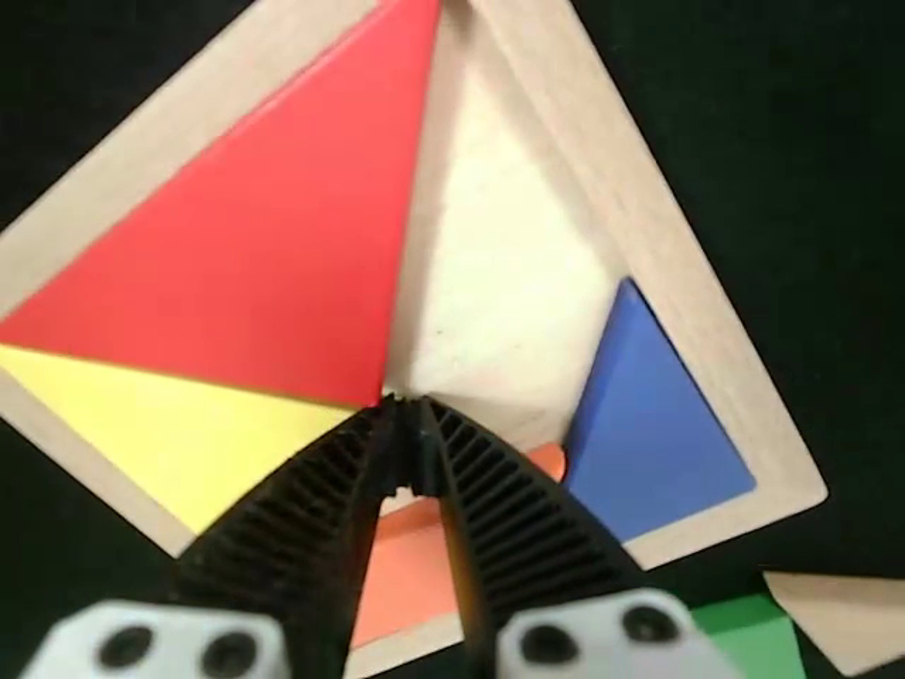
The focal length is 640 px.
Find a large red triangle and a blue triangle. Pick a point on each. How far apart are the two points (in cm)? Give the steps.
Large red triangle: at (270, 241), depth: about 11.3 cm
Blue triangle: at (651, 426), depth: about 12.5 cm
Gap in the image plane: about 7.9 cm
Depth gap = 12.5 - 11.3 = 1.2 cm
Total distance = sqrt(gap in the image plane^2 + depth gap^2) = sqrt(7.9^2 + 1.2^2) = 8.0 cm
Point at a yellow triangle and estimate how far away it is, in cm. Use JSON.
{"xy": [171, 426], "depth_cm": 13.5}
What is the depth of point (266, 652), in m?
0.072
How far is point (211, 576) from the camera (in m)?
0.086
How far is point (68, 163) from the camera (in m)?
0.108
